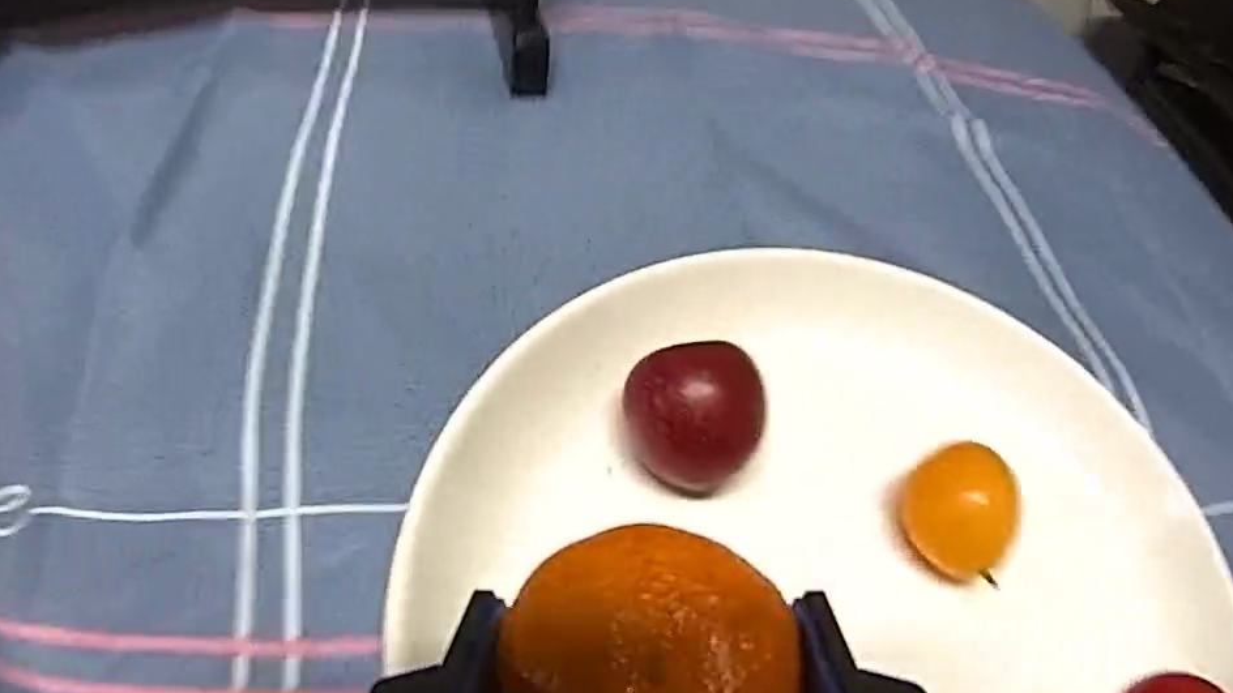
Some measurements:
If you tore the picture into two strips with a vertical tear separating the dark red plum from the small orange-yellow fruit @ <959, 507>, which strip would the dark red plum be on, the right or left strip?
left

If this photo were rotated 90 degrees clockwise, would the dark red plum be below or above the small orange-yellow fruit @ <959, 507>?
above

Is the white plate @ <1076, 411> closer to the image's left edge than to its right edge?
no

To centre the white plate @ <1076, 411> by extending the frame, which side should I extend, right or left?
right

